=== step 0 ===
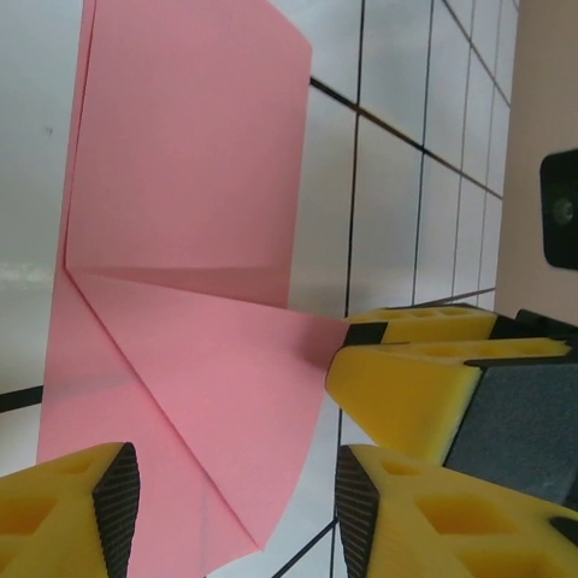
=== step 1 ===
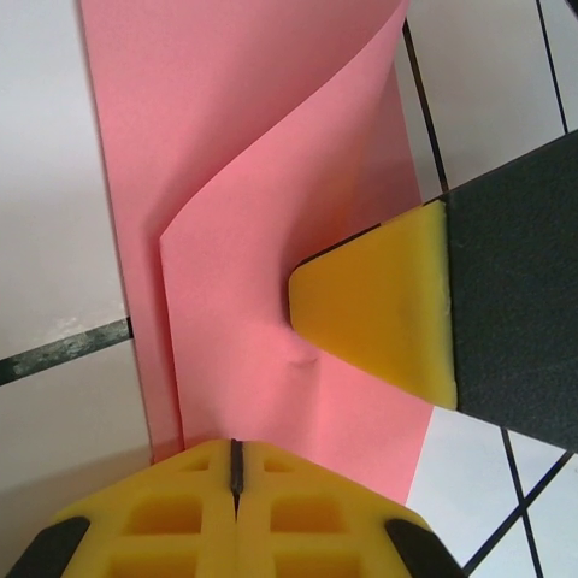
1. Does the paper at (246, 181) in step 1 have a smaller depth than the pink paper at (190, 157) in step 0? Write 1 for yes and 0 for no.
1
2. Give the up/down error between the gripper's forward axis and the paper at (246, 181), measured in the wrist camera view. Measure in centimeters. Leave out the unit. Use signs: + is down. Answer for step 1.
-4.7
